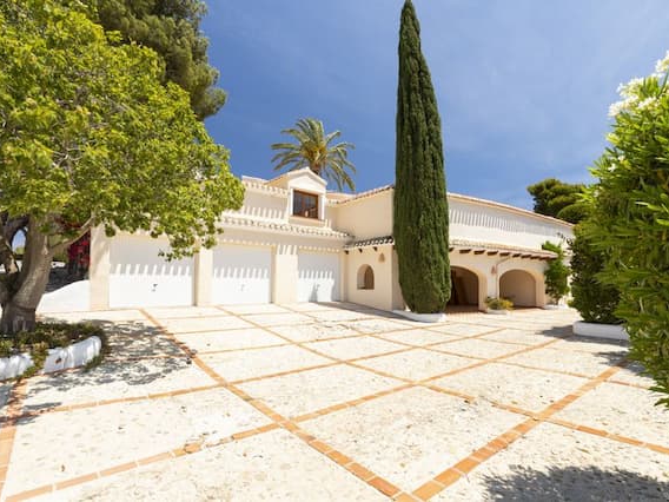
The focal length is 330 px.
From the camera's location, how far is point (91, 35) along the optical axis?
17.9ft

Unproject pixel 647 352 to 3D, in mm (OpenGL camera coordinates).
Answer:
(2298, -748, -2395)

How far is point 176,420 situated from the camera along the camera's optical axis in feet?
13.5

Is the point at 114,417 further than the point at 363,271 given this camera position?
No

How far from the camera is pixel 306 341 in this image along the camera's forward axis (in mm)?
8756

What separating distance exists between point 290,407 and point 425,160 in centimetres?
1222

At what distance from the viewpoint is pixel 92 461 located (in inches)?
125

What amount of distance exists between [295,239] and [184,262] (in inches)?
210

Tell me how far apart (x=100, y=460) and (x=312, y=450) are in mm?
2060

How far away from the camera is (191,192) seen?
6541 mm

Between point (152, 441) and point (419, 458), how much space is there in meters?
2.86

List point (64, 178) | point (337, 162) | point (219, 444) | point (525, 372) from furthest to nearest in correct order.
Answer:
1. point (337, 162)
2. point (525, 372)
3. point (64, 178)
4. point (219, 444)

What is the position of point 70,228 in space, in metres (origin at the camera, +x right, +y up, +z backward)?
(-5.63, 0.49, -7.04)

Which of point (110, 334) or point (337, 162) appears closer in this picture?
point (110, 334)

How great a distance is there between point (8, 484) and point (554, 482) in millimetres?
4776

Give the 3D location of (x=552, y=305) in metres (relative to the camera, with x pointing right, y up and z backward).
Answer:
(13.32, -3.34, -19.91)

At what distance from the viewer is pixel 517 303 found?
21253 mm

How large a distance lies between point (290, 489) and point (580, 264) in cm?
1215

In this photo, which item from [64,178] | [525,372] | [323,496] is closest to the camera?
[323,496]

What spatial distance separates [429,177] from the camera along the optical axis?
46.4 ft

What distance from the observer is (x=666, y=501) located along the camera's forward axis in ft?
8.82

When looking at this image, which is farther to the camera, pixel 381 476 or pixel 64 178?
pixel 64 178

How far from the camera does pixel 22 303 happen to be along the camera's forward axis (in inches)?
256
